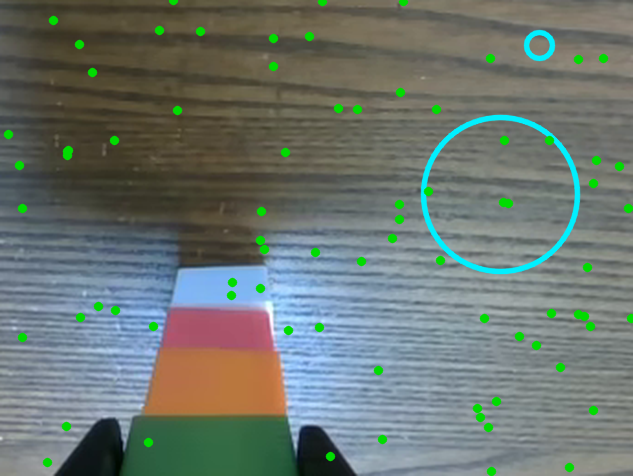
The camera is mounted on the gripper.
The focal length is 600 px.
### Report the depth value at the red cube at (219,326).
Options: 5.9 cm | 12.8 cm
12.8 cm

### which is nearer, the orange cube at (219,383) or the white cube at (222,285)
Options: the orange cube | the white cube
the orange cube

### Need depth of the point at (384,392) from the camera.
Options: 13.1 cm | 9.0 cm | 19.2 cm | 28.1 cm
19.2 cm

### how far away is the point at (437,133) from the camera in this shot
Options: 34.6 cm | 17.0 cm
17.0 cm

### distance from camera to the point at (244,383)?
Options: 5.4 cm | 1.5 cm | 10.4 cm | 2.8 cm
10.4 cm

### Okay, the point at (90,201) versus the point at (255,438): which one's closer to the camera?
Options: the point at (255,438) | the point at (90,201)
the point at (255,438)

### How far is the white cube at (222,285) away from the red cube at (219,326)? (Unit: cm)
2.8 cm

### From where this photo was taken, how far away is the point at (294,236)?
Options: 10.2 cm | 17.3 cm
17.3 cm

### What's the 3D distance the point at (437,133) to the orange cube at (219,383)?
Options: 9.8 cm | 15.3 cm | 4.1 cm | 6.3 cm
9.8 cm

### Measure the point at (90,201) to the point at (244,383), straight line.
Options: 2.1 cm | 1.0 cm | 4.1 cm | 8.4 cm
8.4 cm

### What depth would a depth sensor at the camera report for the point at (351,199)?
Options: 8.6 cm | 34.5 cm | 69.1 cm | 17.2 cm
17.2 cm

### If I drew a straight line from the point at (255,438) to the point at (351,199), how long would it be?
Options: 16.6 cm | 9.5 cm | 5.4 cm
9.5 cm

